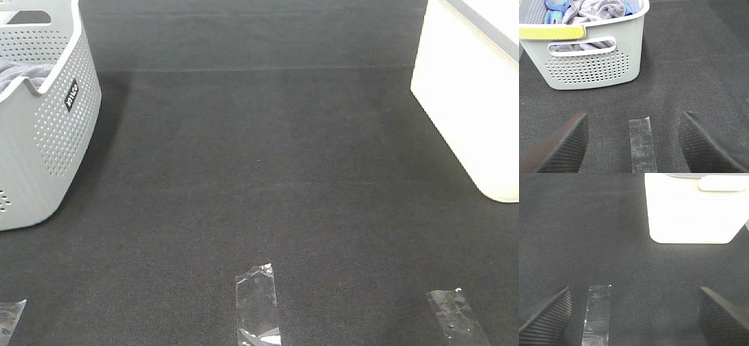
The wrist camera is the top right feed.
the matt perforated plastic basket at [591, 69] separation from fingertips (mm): 275
